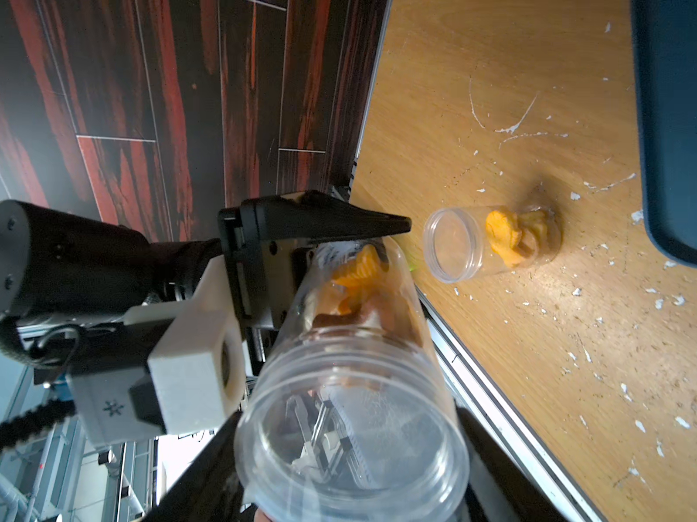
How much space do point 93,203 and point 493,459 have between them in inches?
28.28

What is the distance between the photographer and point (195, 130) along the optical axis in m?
0.545

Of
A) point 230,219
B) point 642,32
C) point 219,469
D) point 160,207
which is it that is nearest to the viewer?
point 219,469

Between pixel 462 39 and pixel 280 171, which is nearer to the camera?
pixel 462 39

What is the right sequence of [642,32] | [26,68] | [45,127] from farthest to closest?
[45,127] > [26,68] > [642,32]

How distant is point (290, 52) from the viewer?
0.534m

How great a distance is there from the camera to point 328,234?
14.5 centimetres

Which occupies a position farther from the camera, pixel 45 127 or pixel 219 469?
pixel 45 127

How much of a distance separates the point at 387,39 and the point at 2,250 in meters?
0.559

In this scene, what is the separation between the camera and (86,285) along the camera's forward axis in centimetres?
14.2

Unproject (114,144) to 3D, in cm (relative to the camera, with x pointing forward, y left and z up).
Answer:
(50.7, 41.3, 19.2)

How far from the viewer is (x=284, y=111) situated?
591 millimetres

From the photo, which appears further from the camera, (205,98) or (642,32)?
(205,98)

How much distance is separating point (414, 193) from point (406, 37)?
0.224m

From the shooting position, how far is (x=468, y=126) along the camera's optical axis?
0.376 m

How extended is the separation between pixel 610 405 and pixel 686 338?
0.275ft

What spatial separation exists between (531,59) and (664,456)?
1.159 feet

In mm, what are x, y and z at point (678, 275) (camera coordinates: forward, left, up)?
(225, -249, -10)

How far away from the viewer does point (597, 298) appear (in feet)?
0.894

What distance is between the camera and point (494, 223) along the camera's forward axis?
0.289 m

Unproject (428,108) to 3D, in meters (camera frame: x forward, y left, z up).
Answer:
(0.433, -0.118, 0.210)

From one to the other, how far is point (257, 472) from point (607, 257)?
320 millimetres

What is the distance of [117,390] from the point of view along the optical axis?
8.0 centimetres
